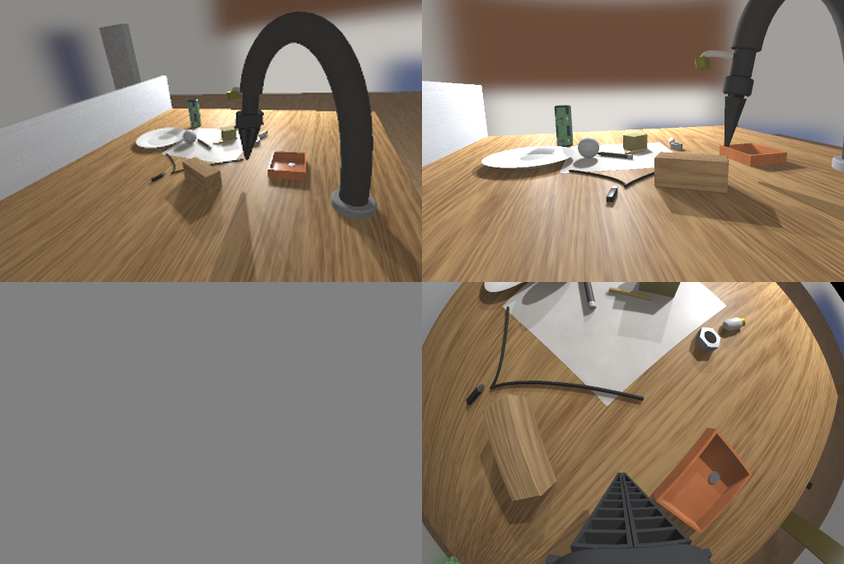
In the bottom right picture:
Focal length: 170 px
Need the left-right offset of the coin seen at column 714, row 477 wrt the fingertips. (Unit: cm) 14.3 cm to the right
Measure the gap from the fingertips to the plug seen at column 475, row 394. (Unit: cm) 28.1 cm
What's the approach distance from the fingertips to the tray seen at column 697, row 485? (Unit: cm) 3.7 cm
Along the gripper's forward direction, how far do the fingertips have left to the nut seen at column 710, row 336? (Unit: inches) 2.3 in
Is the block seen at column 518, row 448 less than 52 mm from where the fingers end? Nope
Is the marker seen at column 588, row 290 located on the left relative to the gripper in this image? Yep
